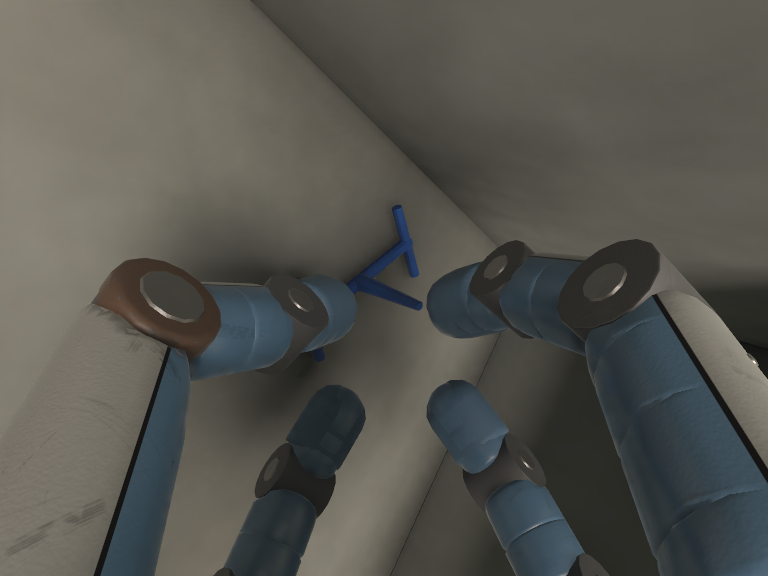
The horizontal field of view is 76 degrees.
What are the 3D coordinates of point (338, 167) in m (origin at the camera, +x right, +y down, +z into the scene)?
(-0.019, -0.049, 0.200)

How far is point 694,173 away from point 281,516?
0.155m

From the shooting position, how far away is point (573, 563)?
0.137 meters

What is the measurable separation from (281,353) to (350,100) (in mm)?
117

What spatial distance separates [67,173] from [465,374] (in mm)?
252

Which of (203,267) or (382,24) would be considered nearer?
(382,24)

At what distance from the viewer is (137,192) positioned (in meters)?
0.148

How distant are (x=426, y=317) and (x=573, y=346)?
0.562 feet

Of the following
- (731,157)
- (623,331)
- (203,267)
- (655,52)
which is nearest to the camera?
(623,331)

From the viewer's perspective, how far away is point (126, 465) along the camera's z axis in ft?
0.204

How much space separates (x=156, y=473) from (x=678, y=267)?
209 mm

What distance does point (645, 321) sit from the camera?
7.8 centimetres

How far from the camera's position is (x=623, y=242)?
9.5cm

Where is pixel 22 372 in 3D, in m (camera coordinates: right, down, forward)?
(-0.103, 0.024, 0.140)

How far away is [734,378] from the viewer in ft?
0.212

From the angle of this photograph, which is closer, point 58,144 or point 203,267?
point 58,144

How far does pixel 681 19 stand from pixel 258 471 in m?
0.212

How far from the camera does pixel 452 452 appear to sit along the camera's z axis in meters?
0.168

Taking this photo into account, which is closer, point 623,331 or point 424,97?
point 623,331

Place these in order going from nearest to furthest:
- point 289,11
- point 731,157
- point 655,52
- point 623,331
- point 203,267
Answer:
1. point 623,331
2. point 655,52
3. point 731,157
4. point 289,11
5. point 203,267

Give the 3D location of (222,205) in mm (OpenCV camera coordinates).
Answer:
(-56, -28, 169)

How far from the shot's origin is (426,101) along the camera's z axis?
165mm

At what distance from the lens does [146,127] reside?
14.5 cm
